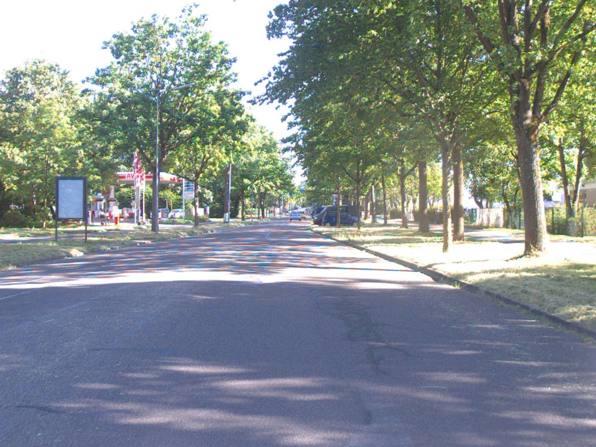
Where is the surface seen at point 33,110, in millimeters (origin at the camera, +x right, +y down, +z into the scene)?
(-18737, -7668, 52825)

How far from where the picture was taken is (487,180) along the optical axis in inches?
2524

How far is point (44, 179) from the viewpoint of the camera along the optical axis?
5316 cm

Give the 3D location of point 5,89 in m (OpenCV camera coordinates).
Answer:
(-25.82, -11.24, 65.81)

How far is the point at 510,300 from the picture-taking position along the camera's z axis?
13030 millimetres

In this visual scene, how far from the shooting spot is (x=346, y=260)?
23.7 m

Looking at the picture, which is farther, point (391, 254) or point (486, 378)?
point (391, 254)

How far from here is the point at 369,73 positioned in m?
26.1

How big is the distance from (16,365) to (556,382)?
16.8ft

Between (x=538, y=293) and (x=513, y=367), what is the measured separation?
567 cm

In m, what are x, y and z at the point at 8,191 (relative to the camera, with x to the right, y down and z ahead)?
(-25.28, -2.64, 65.38)

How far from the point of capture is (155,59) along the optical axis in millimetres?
45253

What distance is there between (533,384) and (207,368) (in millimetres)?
3063

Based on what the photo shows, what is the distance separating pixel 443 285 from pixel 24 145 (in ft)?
170

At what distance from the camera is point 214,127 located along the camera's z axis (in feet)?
165

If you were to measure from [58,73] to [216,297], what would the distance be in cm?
5568

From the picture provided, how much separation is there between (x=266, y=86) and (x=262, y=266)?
23.0ft

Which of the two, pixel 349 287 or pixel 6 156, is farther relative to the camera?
pixel 6 156

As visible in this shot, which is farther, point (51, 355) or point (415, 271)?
point (415, 271)

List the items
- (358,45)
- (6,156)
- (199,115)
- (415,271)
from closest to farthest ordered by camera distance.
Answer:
(415,271) < (358,45) < (199,115) < (6,156)

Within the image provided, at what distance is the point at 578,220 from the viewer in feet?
135

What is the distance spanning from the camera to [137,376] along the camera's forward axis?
270 inches

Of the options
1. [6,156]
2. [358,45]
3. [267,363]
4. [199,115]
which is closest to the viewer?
[267,363]
